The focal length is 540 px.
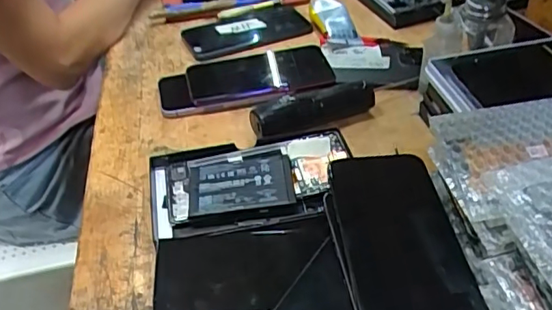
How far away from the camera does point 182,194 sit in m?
0.45

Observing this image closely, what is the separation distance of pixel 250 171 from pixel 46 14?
30.1 centimetres

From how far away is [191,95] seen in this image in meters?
0.56

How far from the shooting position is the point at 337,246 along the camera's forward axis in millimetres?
381

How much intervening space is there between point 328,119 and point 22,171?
1.426 feet

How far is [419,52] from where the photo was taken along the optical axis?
1.855 ft

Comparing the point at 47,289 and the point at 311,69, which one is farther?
the point at 47,289

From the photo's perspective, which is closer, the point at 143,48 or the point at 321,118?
the point at 321,118

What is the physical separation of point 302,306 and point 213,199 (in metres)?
0.13

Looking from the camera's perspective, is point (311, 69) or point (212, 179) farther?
point (311, 69)

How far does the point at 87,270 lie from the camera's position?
0.41 m

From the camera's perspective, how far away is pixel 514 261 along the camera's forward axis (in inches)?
12.88

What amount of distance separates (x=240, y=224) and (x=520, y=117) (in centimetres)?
21.8

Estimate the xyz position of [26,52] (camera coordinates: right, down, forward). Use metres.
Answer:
(-0.257, -0.106, 0.559)

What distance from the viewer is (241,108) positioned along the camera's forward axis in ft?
1.78

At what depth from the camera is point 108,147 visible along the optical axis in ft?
1.68

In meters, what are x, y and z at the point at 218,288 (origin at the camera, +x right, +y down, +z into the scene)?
(-0.039, 0.092, 0.374)

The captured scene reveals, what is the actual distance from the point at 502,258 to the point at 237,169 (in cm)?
22.3

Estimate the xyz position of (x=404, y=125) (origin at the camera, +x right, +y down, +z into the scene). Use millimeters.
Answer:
(123, -28, 523)

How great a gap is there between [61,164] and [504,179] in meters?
0.61

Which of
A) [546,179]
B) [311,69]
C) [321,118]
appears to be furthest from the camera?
[311,69]

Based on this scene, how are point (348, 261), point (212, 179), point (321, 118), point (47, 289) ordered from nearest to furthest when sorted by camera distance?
1. point (348, 261)
2. point (212, 179)
3. point (321, 118)
4. point (47, 289)

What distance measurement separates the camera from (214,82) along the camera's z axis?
545 mm
